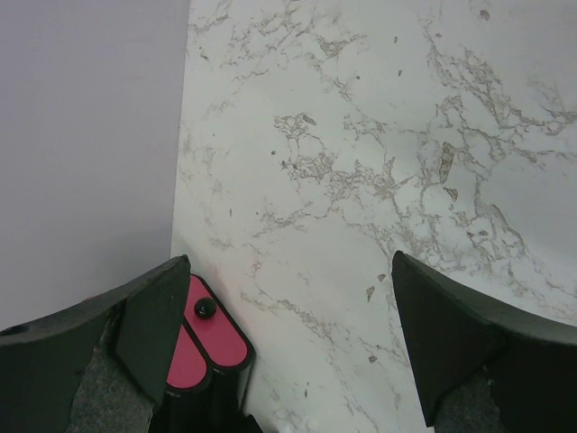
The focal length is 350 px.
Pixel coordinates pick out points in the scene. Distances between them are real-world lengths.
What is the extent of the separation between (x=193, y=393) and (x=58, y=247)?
307 mm

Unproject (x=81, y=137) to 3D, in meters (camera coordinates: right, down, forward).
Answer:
(-0.279, -0.106, 0.462)

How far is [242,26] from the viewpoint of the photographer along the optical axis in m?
0.376

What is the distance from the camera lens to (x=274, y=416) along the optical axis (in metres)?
0.462

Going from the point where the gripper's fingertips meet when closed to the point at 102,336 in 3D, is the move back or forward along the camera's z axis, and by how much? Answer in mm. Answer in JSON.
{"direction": "back", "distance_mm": 68}

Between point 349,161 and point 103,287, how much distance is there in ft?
1.706

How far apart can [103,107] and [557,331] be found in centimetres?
51.9

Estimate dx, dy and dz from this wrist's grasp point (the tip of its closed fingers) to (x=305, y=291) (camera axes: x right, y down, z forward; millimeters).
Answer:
(14, 58, 220)

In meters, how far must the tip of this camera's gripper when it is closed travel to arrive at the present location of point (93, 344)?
0.084

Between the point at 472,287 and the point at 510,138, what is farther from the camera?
the point at 472,287

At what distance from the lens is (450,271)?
0.794 feet

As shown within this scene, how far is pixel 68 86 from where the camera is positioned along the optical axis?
1.384ft

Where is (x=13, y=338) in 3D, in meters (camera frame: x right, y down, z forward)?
(-0.052, 0.023, 0.066)

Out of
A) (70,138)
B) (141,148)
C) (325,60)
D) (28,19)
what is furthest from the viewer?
(141,148)

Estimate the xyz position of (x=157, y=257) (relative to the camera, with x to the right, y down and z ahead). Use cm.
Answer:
(-25.2, 7.3, 65.2)

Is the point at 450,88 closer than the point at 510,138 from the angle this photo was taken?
No

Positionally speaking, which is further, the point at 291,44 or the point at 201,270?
the point at 201,270

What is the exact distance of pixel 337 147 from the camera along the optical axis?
0.990 feet

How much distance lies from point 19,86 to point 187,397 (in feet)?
1.312

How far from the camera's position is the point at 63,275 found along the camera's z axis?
0.549 m

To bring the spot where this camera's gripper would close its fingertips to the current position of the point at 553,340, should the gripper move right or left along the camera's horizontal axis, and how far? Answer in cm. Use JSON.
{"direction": "right", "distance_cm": 4.8}

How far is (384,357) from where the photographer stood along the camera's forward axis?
0.984 feet

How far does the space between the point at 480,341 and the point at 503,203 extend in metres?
0.158

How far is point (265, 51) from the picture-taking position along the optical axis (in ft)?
1.160

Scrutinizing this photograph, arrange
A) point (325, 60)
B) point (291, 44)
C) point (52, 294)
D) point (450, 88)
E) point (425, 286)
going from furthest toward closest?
point (52, 294) > point (291, 44) > point (325, 60) > point (450, 88) > point (425, 286)

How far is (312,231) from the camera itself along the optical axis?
0.345m

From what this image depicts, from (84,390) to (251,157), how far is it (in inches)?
13.64
